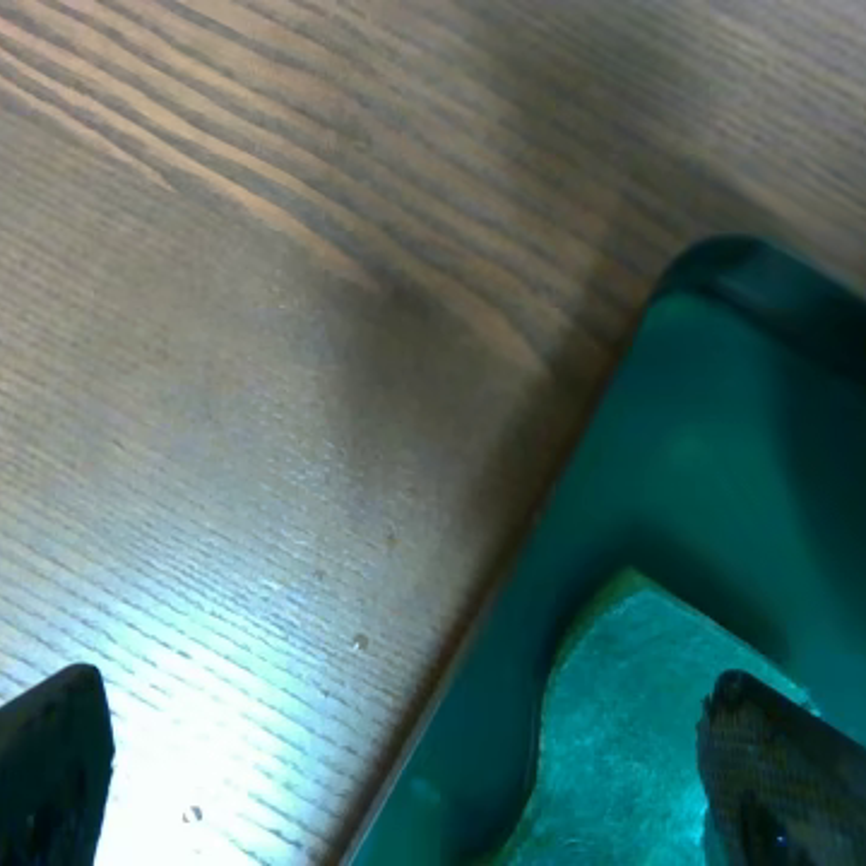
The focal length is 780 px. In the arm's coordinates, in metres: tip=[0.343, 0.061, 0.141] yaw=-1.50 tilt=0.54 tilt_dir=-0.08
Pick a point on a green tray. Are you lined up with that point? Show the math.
Green tray: pixel (859, 503)
Where the gripper would land: (359, 578)
Offset right in the image: about 0.164 m
Offset up in the image: about 0.025 m
Image right, in the arm's axes = (cos(yaw), sin(yaw)) = (cos(-1.50), sin(-1.50)) = (0.071, -0.997)
Image up, in the arm's axes = (-sin(yaw), cos(yaw)) = (0.997, 0.071)
Move = offset right * image right + offset up * image up = 0.164 * (0.071, -0.997) + 0.025 * (0.997, 0.071) = (0.037, -0.162) m
New position = tip + move = (0.343, 0.061) + (0.037, -0.162) = (0.380, -0.101) m
Length of the move = sqrt(0.037^2 + (-0.162)^2) = 0.166 m
Lined up (within 0.02 m)? 0.166 >= 0.02, so no
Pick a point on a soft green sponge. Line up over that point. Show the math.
Soft green sponge: pixel (619, 797)
Where the gripper would land: (359, 578)
Offset right in the image: about 0.074 m
Offset up in the image: about -0.059 m
Image right, in the arm's axes = (cos(yaw), sin(yaw)) = (cos(-1.50), sin(-1.50)) = (0.071, -0.997)
Image up, in the arm's axes = (-sin(yaw), cos(yaw)) = (0.997, 0.071)
Move = offset right * image right + offset up * image up = 0.074 * (0.071, -0.997) + (-0.059) * (0.997, 0.071) = (-0.054, -0.078) m
New position = tip + move = (0.343, 0.061) + (-0.054, -0.078) = (0.289, -0.017) m
Length of the move = sqrt((-0.054)^2 + (-0.078)^2) = 0.095 m
Lined up already (within 0.02 m)? 0.095 >= 0.02, so no
